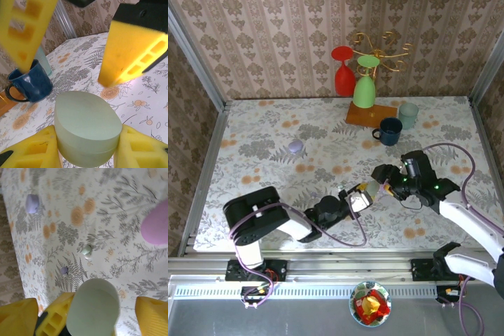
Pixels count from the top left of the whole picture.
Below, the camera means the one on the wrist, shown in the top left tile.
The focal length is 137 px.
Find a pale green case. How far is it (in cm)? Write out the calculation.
Location: (85, 122)
Edges: (55, 129), (121, 129)
Size in the image = 121 - 55 = 66 px
Actual size ~ 3.7 cm
Distance from the camera = focal length * actual size / size in the image = 137 * 3.7 / 66 = 7.7 cm
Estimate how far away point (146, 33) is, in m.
0.10
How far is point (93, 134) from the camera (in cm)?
6.6
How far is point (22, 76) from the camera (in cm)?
31.2
